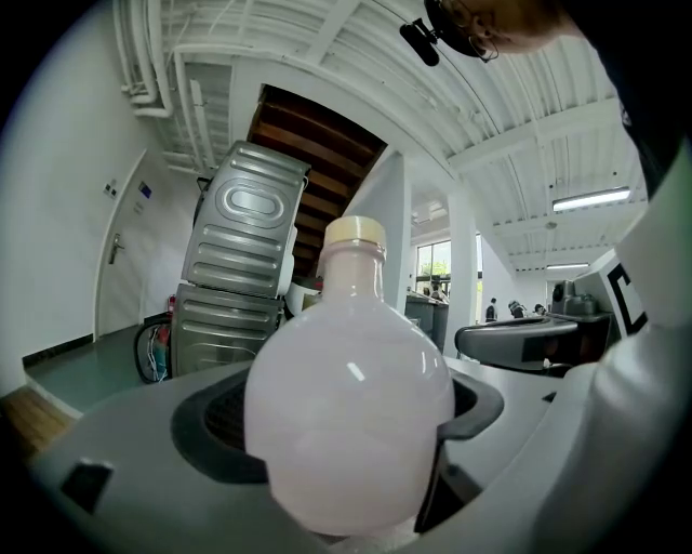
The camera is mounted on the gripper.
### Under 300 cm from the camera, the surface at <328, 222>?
yes

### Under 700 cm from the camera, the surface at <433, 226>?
yes

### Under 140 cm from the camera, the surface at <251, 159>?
yes

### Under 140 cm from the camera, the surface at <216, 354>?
yes

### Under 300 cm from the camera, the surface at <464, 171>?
yes

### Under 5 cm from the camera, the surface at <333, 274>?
no

